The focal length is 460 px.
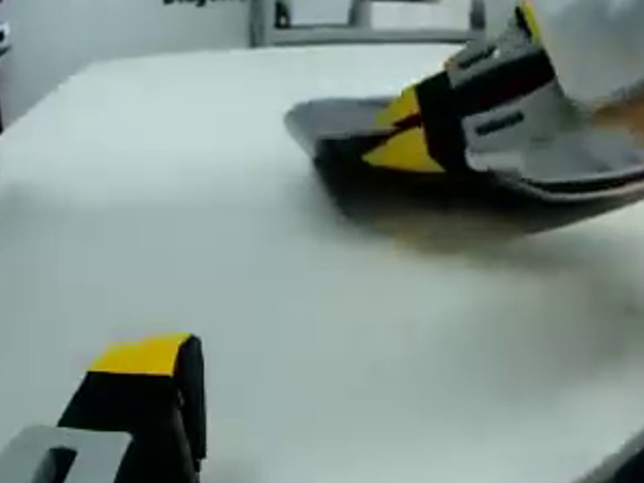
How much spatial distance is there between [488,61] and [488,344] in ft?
0.504

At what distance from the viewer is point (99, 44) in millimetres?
2346

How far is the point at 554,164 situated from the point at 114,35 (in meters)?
2.743

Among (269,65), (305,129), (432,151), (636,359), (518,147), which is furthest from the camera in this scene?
(269,65)

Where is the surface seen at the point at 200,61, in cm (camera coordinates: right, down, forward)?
(-29.1, -37.8, 94.6)

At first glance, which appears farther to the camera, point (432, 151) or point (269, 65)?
point (269, 65)

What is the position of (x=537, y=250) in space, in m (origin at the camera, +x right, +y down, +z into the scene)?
(0.124, 0.008, 0.246)

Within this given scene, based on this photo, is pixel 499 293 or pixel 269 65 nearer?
pixel 499 293

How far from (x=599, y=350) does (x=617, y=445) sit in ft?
0.178

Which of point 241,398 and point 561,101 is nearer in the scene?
point 241,398

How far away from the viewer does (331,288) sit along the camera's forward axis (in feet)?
0.763

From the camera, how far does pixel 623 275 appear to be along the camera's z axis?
8.33 inches

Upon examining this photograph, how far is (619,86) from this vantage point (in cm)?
15.5

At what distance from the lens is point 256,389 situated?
0.576 ft

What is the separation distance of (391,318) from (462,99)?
0.125 meters

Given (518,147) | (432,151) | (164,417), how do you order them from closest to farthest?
(164,417) < (518,147) < (432,151)

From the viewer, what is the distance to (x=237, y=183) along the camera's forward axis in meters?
0.353

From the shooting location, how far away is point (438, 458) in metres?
0.141

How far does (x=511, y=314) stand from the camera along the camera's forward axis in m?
0.201

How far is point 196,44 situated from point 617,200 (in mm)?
2755

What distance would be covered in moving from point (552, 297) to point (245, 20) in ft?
9.259

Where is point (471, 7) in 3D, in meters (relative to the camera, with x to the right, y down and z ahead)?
(0.924, -1.522, 2.574)

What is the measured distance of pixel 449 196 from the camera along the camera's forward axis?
318mm
